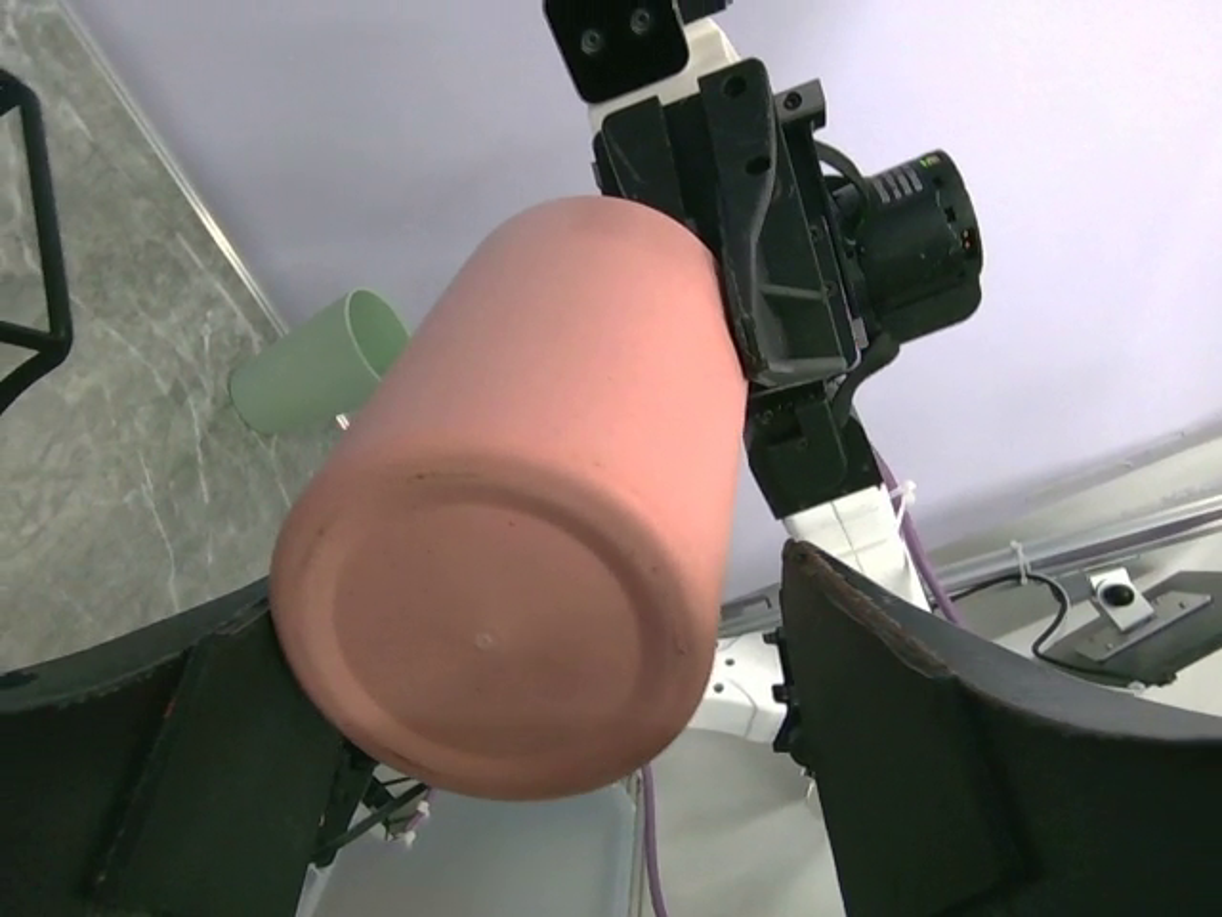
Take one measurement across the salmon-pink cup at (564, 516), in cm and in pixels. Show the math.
Actual span ≈ 5.9 cm
Endpoints: (380, 387), (716, 623)
Apparent span = sqrt((716 - 380)^2 + (623 - 387)^2) = 411 px
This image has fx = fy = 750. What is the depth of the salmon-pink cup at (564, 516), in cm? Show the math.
Distance from the camera = focal length * actual span / apparent span = 750 * 5.9 / 411 = 10.8 cm
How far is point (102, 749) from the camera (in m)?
0.071
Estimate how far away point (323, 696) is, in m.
0.110
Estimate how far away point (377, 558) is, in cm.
9.9
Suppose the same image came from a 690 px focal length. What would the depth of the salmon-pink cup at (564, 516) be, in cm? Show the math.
Distance from the camera = focal length * actual span / apparent span = 690 * 5.9 / 411 = 9.9 cm
